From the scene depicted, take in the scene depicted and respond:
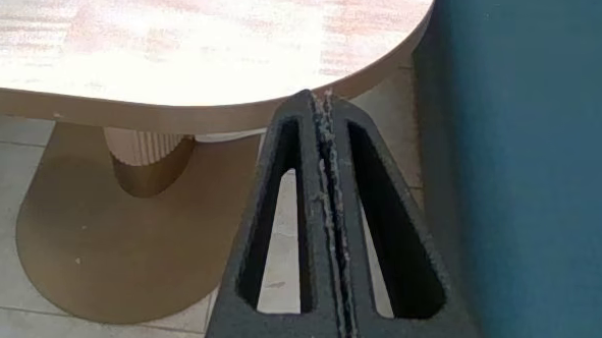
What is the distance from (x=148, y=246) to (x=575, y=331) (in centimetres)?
72.6

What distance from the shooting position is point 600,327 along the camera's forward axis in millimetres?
572

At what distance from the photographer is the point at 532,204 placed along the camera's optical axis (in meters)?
0.644

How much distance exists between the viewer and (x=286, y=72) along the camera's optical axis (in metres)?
0.319

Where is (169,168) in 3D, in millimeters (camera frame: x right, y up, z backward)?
(-233, 1, -1141)

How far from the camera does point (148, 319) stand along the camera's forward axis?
1.012 m

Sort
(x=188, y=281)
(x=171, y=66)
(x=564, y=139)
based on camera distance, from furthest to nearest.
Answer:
(x=188, y=281) > (x=564, y=139) > (x=171, y=66)

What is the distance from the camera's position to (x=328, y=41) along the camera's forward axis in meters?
0.334

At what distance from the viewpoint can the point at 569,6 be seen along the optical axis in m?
0.843

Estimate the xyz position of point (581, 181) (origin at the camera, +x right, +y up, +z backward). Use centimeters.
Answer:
(27.4, -1.2, -66.7)

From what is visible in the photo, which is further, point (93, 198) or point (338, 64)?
point (93, 198)

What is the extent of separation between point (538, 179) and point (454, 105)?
0.451 ft

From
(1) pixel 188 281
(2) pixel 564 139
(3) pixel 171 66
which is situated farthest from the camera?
(1) pixel 188 281

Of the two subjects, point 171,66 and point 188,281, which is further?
point 188,281

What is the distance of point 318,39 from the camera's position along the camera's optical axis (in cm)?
33.5

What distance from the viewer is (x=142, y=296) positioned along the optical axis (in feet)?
3.410

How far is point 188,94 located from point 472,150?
18.04 inches

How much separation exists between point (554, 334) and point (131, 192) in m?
0.788

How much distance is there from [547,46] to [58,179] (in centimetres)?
82.8

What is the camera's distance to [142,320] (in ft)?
3.294

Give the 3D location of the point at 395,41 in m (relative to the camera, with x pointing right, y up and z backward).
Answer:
(0.047, 0.065, -0.338)

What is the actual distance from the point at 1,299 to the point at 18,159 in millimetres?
266
